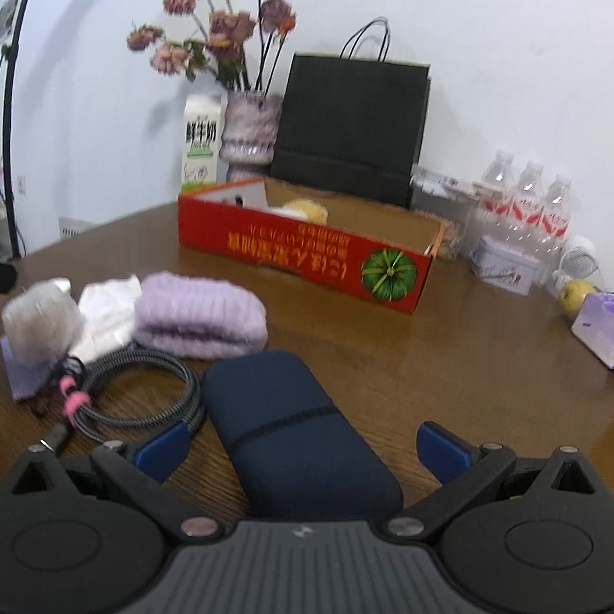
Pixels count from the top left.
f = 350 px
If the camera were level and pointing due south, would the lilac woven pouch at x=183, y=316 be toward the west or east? East
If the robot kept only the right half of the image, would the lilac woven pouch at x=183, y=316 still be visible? No
